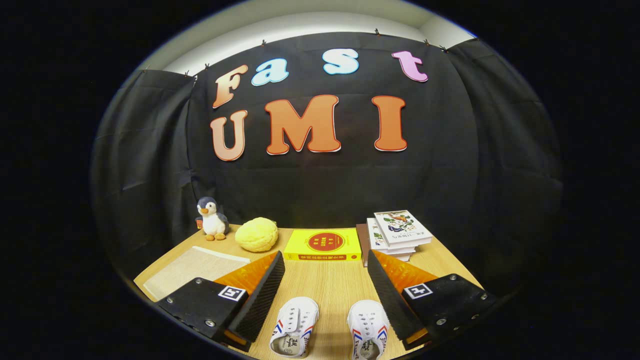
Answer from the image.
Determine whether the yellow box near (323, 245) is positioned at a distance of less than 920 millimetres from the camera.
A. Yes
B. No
A.
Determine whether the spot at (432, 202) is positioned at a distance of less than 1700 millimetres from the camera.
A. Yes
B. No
A.
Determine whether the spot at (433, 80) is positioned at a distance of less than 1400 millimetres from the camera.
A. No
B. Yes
B.
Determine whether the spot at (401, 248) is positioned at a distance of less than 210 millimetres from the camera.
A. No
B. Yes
A.
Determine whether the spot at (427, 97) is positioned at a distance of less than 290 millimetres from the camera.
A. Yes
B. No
B.
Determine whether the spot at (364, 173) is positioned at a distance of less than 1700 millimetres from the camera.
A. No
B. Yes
B.
